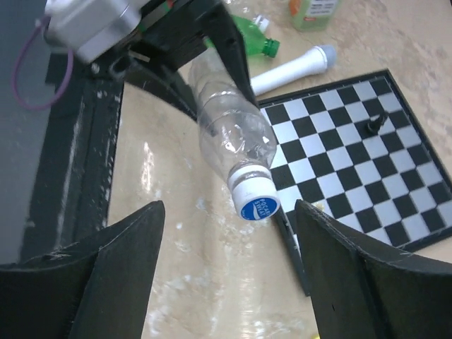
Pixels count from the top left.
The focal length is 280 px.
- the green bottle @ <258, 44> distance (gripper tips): 17.3 in.
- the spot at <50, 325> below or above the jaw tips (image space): Below.
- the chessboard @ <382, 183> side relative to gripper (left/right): Right.
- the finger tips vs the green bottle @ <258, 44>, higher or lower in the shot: Lower.
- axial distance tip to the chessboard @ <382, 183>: 7.7 in.
